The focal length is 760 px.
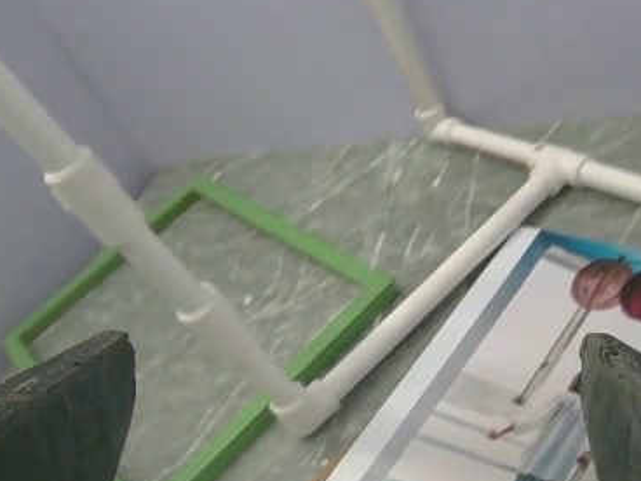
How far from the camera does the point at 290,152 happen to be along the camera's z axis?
105.8cm

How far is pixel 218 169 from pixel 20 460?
1022mm

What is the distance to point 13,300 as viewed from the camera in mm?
1024

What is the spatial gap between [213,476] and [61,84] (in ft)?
2.150

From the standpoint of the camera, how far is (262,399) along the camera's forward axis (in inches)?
28.10

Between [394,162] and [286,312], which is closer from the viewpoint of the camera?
[286,312]

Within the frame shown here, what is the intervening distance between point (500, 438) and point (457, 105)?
44.7 centimetres

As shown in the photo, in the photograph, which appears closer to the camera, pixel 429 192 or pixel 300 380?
pixel 300 380

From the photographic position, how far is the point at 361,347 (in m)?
0.690

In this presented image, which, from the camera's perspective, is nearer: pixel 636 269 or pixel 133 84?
pixel 636 269

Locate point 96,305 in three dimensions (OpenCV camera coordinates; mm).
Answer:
(-285, 84, 994)

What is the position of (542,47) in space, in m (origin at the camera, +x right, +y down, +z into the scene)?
(0.238, -0.205, 0.791)

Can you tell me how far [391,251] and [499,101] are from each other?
225 millimetres

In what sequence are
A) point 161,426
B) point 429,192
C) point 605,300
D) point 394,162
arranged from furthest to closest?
point 394,162
point 429,192
point 161,426
point 605,300

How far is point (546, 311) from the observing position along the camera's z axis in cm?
65.2

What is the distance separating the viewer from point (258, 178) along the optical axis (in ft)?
3.423

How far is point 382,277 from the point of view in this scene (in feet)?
2.497

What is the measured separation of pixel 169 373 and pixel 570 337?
0.433m

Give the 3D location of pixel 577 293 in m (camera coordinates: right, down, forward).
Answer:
(0.227, 0.047, 0.650)

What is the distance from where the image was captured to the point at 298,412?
0.651m

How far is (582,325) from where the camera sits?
24.54 inches

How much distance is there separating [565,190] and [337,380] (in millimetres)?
303

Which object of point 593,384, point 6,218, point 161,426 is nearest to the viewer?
point 593,384
